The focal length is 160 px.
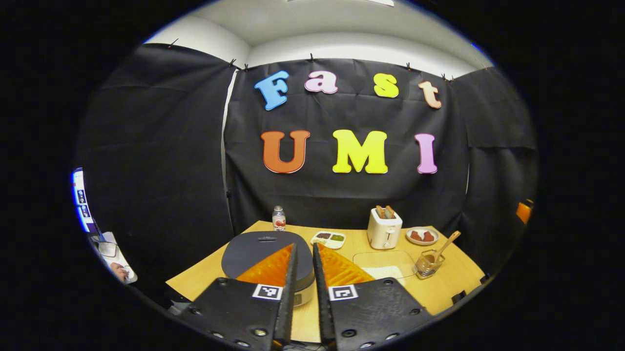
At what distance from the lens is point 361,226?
902 mm

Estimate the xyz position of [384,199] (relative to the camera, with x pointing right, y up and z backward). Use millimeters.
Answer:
(443, -154, -865)

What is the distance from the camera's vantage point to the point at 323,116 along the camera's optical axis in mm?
892

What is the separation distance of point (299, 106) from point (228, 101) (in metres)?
0.57

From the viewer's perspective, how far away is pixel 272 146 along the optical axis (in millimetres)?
936

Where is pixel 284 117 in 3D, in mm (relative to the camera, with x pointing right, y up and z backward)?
(-171, 433, -928)

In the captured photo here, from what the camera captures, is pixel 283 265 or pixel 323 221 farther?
pixel 323 221

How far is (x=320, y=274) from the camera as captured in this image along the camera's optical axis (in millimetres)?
77

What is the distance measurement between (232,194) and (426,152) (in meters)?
1.35

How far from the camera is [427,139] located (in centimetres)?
77.8

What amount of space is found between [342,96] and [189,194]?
1198 mm

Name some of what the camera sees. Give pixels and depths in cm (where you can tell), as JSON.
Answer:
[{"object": "wooden spoon", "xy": [447, 243]}, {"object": "divided sauce dish", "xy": [328, 239], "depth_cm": 70.2}, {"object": "small bottle", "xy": [278, 218], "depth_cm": 77.6}, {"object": "dark-lidded rice cooker", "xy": [254, 246]}, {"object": "wire chopstick holder", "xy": [426, 265]}, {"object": "wooden table", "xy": [454, 284]}]

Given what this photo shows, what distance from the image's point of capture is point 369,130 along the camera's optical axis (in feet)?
2.82

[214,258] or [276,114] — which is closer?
[214,258]

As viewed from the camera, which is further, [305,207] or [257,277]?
[305,207]

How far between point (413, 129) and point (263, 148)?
3.228 feet

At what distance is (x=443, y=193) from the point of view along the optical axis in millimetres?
753

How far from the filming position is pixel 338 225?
0.92 metres
